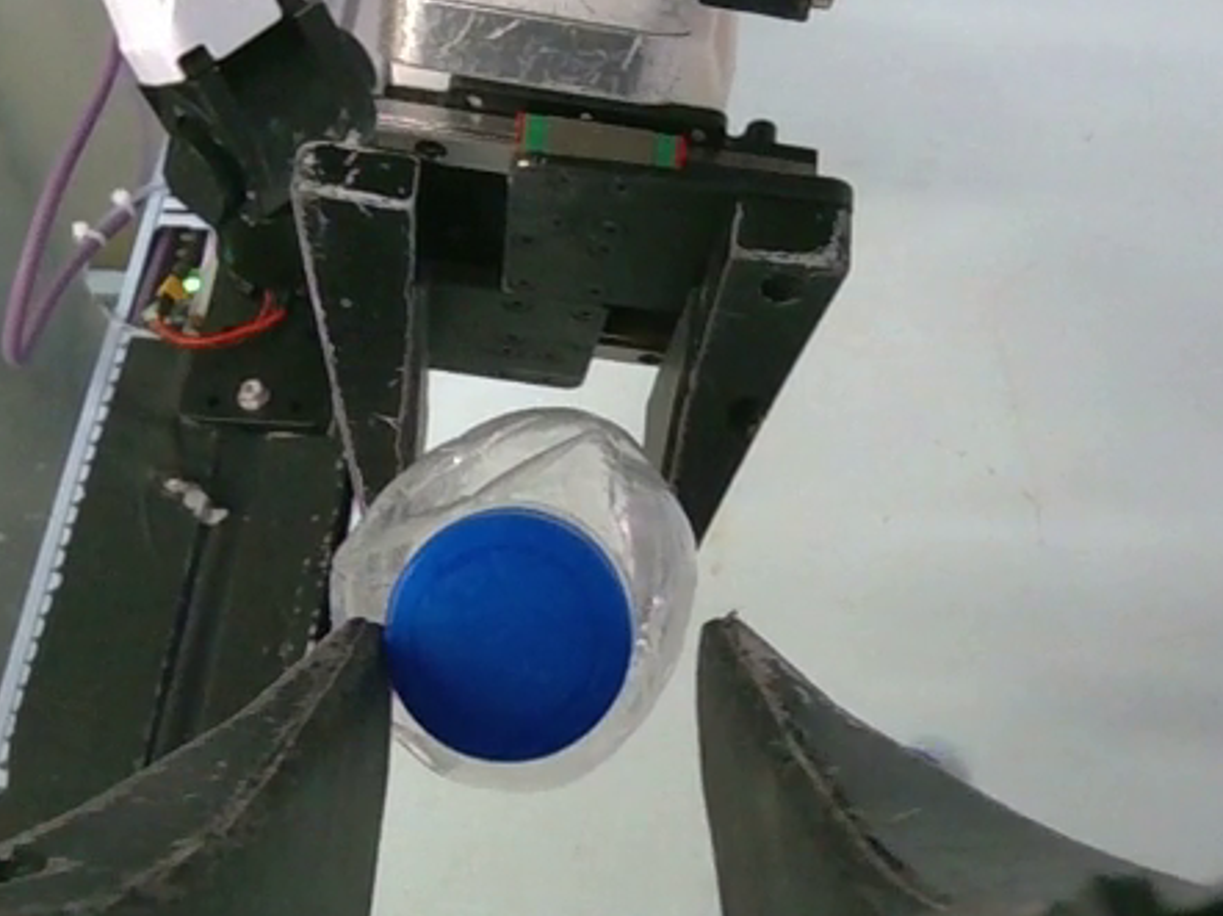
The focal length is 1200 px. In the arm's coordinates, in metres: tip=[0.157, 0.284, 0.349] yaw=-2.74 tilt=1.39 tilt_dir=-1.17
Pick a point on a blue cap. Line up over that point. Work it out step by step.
Blue cap: pixel (507, 637)
Going straight down, the gripper lands at: (540, 642)
Error right in the image ≈ -0.004 m
Error up in the image ≈ -0.004 m
Image right, in the arm's axes = (cos(yaw), sin(yaw)) = (cos(-2.74), sin(-2.74)) = (-0.920, -0.391)
Image up, in the arm's axes = (-sin(yaw), cos(yaw)) = (0.391, -0.920)
Move = error right × image right + error up × image up = -0.004 × (-0.920, -0.391) + (-0.004) × (0.391, -0.920) = (0.002, 0.005) m
Goal = tip + move = (0.157, 0.284) + (0.002, 0.005) = (0.159, 0.289) m
Distance to move = √(0.002² + 0.005²) = 0.005 m
Lined up already (within 0.02 m)? 0.005 < 0.02, so yes
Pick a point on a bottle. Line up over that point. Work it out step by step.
Bottle: pixel (516, 560)
Going straight down, the gripper lands at: (540, 642)
Error right in the image ≈ -0.003 m
Error up in the image ≈ 0.005 m
Image right, in the arm's axes = (cos(yaw), sin(yaw)) = (cos(-2.74), sin(-2.74)) = (-0.920, -0.391)
Image up, in the arm's axes = (-sin(yaw), cos(yaw)) = (0.391, -0.920)
Move = error right × image right + error up × image up = -0.003 × (-0.920, -0.391) + 0.005 × (0.391, -0.920) = (0.005, -0.003) m
Goal = tip + move = (0.157, 0.284) + (0.005, -0.003) = (0.162, 0.281) m
Distance to move = √(0.005² + (-0.003)²) = 0.006 m
Lined up already (within 0.02 m)? 0.006 < 0.02, so yes
